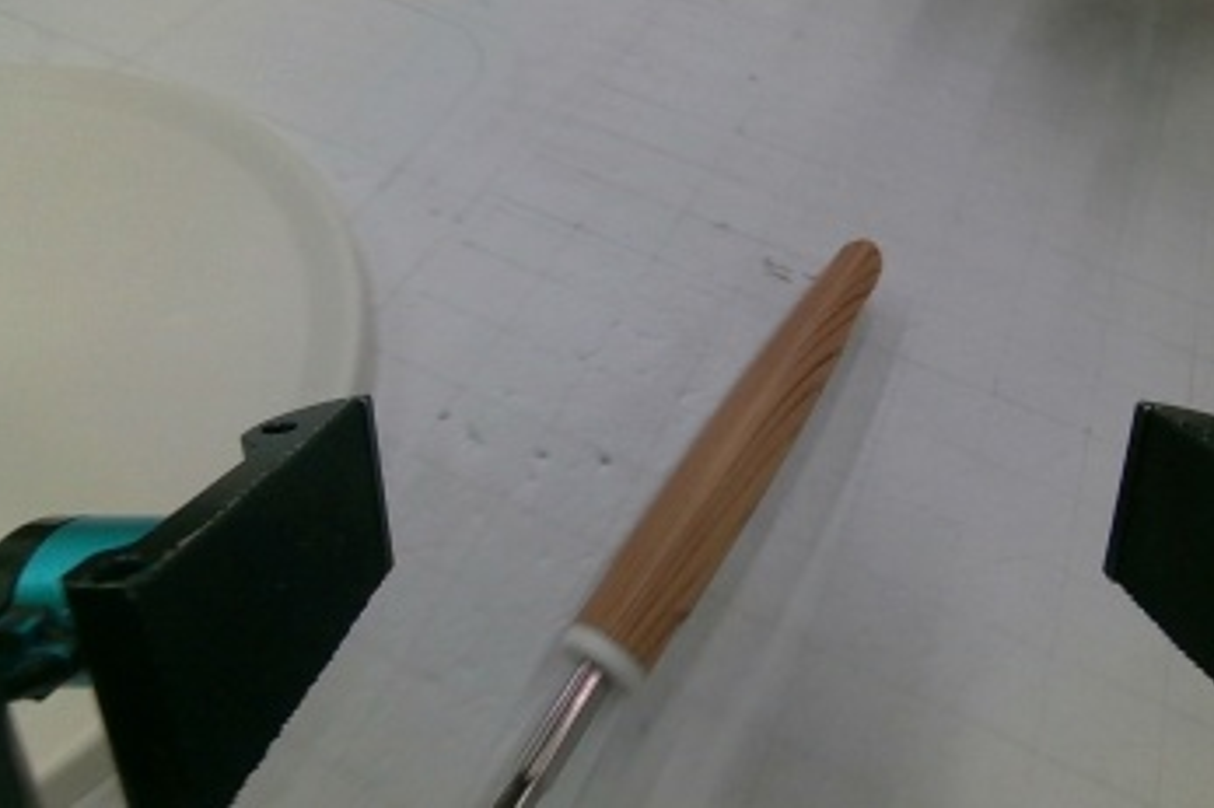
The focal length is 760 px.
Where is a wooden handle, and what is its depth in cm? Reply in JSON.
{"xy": [669, 557], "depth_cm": 14.2}
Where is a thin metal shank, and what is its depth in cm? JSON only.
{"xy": [572, 711], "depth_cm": 14.5}
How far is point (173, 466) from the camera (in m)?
0.154
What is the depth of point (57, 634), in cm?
6.6
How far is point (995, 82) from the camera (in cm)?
26.3
